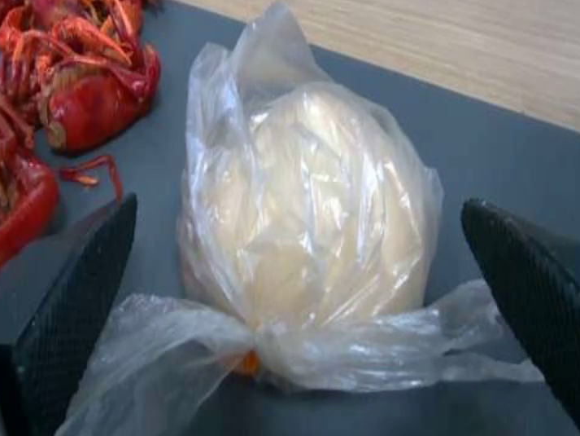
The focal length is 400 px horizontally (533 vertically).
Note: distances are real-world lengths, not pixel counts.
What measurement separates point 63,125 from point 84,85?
0.017m

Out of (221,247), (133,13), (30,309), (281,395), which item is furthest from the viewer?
(133,13)

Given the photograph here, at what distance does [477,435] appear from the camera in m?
0.122

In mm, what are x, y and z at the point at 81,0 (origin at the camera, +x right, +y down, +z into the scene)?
(-121, -95, 215)

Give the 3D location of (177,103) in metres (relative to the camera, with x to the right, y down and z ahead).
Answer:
(-0.060, -0.046, 0.203)

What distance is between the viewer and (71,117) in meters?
0.163

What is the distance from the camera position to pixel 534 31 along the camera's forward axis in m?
0.279

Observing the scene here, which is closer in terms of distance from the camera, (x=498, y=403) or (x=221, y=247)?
(x=221, y=247)

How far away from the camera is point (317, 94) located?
4.59 inches

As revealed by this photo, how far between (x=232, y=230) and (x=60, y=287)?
0.040 metres

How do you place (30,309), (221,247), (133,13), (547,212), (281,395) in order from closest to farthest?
(30,309) → (221,247) → (281,395) → (547,212) → (133,13)

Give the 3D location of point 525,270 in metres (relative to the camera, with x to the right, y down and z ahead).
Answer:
(0.055, 0.009, 0.096)

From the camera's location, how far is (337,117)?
0.113 metres

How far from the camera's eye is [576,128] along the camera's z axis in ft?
0.709

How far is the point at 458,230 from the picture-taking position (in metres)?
0.167

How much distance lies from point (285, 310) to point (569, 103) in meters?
0.215

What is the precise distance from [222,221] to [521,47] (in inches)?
9.81

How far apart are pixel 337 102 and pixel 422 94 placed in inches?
4.91

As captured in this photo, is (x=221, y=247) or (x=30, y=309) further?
(x=221, y=247)

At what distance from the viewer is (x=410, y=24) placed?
0.902 ft

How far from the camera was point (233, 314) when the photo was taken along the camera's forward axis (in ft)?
0.339

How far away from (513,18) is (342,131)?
24.8 cm

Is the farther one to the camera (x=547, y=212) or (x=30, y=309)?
(x=547, y=212)
